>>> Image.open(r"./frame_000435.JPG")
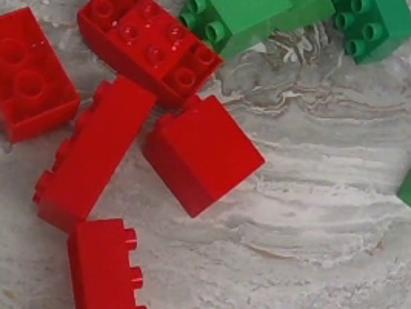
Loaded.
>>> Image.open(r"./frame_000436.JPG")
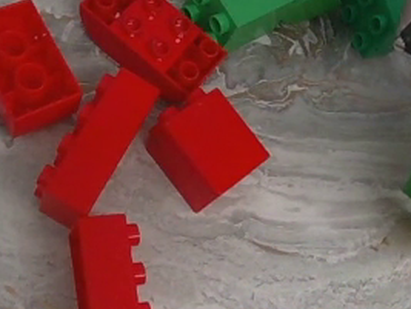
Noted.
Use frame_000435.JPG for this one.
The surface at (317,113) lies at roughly 32.6 cm from the camera.
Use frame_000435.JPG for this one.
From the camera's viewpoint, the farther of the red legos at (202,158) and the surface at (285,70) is the surface at (285,70).
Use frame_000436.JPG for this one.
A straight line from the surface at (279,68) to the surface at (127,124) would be 10.4 cm long.
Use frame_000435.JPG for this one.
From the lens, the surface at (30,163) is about 26.6 cm away.
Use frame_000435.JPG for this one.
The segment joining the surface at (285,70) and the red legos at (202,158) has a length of 9.4 cm.
